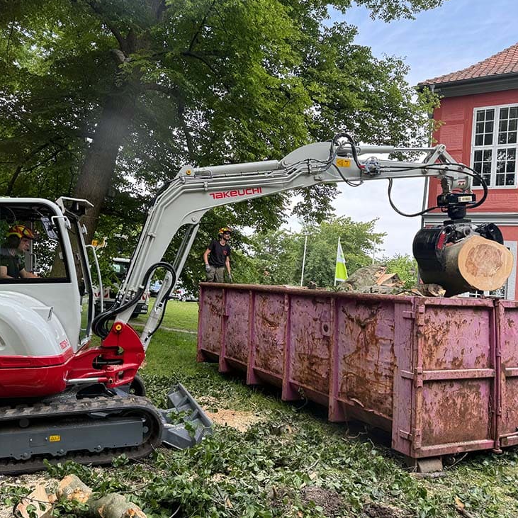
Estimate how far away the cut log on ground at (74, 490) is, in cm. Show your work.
Opposite edges: (56, 489), (92, 489)
Actual span ≈ 25.4 cm
Span in pixels = 92 − 56 = 36 px
Focal length ≈ 510 px
Depth = focal length × actual span ÷ span in pixels = 510 × 25.4 ÷ 36 = 359.8 cm
